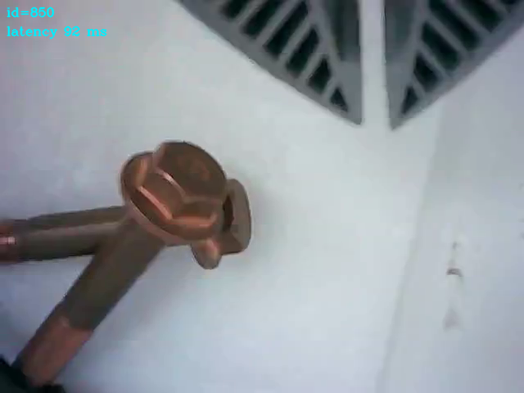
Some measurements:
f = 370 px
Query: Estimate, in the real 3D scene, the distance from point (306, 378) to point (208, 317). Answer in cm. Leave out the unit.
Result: 4.7
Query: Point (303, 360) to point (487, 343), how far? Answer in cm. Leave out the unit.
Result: 8.0
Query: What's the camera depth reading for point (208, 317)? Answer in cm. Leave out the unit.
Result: 15.8
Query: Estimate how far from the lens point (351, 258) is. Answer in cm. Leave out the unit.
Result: 16.7
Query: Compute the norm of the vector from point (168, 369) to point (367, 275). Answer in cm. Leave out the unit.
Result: 9.3
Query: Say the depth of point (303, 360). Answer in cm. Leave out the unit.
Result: 15.5
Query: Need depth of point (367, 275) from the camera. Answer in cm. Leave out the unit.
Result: 16.5
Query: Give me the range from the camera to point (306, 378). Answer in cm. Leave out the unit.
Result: 15.3
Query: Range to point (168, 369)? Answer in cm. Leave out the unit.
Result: 15.2
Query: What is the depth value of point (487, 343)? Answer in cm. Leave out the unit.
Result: 15.9
